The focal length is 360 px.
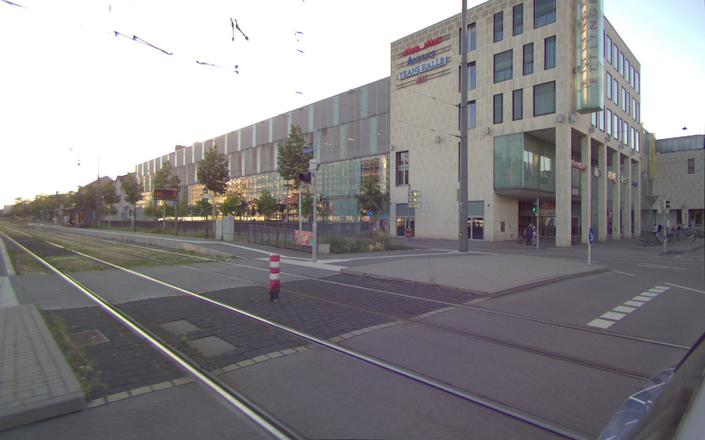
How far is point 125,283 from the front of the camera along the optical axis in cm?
814

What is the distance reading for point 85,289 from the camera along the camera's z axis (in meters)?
7.53

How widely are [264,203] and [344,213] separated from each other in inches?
513

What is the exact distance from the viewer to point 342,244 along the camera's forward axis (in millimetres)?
17632

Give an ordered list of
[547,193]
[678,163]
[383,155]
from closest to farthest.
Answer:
[547,193] → [383,155] → [678,163]

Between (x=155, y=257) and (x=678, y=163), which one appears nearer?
(x=155, y=257)

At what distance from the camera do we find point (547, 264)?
11556 millimetres

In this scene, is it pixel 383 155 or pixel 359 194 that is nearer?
pixel 359 194

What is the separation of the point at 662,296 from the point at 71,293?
455 inches

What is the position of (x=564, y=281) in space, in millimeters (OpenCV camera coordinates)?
(5138, 1509, 8633)

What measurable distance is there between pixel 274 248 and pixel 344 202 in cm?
2903

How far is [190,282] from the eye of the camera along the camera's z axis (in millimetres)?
8362

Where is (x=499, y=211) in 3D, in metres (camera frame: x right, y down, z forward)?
(13.56, -0.42, 32.69)

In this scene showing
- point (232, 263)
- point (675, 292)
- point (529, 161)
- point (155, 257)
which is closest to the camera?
point (675, 292)

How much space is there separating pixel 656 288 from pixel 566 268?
233 centimetres

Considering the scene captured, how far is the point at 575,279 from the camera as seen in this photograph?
29.5ft

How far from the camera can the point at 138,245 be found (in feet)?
65.3

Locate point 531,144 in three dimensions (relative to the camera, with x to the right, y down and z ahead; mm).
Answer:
(15736, -5883, 31189)

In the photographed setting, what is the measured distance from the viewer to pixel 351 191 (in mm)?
44814

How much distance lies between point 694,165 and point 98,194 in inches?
3853

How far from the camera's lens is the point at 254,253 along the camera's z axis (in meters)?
14.7

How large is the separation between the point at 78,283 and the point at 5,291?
1.36 meters

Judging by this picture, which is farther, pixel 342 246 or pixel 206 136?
pixel 206 136
